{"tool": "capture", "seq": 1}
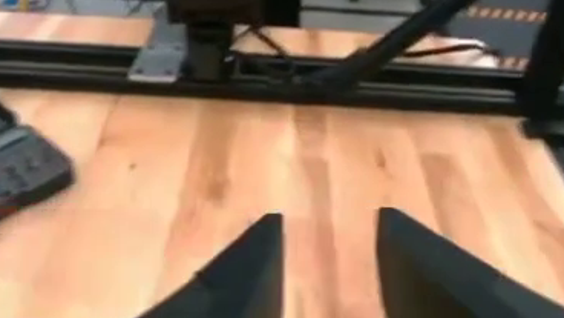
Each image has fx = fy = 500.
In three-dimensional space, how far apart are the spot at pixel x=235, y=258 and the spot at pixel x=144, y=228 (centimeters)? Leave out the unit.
34.4
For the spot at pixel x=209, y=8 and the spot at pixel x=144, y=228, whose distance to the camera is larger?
spot at pixel x=209, y=8
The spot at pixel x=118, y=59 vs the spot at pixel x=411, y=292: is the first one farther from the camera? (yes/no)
Yes.
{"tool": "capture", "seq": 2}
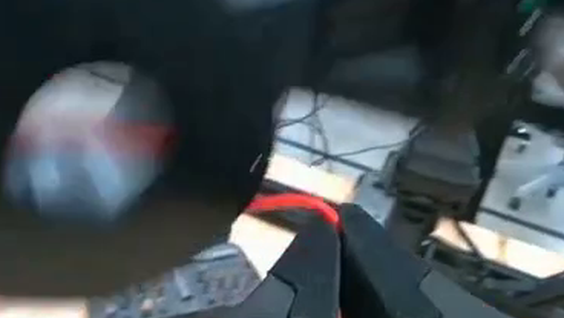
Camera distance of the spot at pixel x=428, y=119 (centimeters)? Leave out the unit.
13.5
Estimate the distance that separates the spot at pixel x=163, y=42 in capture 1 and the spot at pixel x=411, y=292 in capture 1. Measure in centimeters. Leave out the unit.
55.2
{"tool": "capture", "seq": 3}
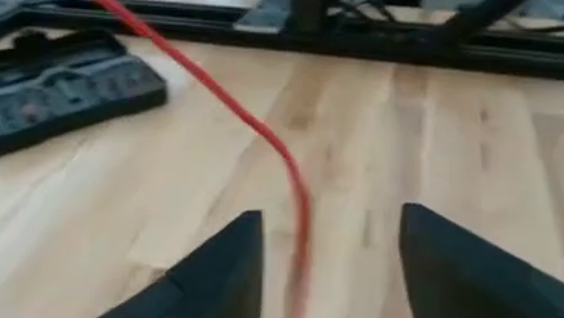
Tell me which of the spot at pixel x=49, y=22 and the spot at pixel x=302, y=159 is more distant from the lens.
spot at pixel x=49, y=22
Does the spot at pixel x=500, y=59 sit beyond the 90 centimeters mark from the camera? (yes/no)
No.
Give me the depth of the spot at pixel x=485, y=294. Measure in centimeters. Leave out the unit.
6.9
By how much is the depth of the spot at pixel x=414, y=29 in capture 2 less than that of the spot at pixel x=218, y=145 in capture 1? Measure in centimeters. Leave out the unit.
36.7
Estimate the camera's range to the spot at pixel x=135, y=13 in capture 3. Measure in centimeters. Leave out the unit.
61.6
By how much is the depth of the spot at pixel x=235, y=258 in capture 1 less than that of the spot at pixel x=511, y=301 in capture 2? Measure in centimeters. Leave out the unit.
44.3
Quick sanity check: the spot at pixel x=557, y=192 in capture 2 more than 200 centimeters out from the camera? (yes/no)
Yes.
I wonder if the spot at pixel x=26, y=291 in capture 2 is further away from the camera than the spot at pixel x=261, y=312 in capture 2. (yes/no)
Yes.
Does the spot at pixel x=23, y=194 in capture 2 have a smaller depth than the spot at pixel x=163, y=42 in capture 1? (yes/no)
Yes.
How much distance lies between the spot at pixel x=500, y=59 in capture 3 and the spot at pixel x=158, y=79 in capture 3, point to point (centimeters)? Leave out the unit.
33.4
